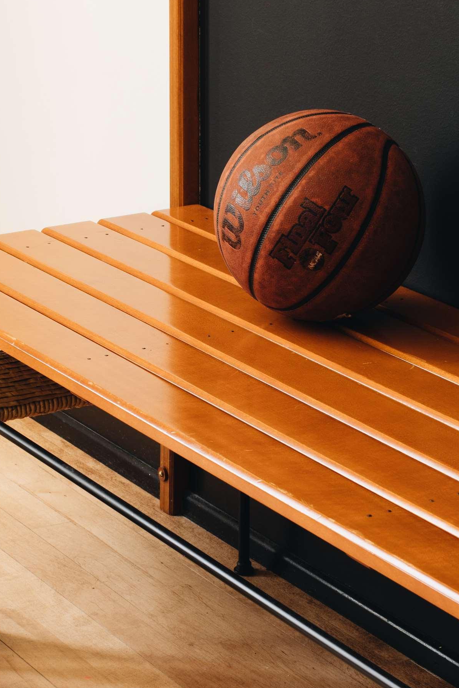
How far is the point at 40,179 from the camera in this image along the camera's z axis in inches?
119

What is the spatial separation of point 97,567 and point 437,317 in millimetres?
810

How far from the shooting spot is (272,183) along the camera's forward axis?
181 centimetres

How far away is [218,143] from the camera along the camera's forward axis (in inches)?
96.5

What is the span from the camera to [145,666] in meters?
2.18

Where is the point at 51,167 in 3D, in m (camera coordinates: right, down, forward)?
(-0.35, -0.35, 2.98)

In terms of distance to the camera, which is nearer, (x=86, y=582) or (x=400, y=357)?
(x=400, y=357)

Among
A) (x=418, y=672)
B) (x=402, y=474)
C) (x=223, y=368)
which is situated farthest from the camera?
(x=418, y=672)

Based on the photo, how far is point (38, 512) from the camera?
2.69 m

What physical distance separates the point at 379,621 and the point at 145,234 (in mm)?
683

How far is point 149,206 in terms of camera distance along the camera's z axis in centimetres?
270

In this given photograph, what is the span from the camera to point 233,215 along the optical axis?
1.85 meters

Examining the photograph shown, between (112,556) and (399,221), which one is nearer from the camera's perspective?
(399,221)

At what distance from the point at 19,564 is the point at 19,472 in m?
0.40

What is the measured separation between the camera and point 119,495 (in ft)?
9.22

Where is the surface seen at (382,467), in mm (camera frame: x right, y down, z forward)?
(153, 124, 1508)

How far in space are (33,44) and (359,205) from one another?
137 centimetres

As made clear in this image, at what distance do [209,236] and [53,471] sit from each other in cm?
63

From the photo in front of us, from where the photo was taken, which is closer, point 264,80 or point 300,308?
point 300,308

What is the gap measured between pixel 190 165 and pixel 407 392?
904mm

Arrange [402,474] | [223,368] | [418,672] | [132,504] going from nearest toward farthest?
[402,474], [223,368], [418,672], [132,504]

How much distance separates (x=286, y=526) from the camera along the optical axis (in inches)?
96.3

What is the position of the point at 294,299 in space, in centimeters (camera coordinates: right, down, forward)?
(8, -5, 184)
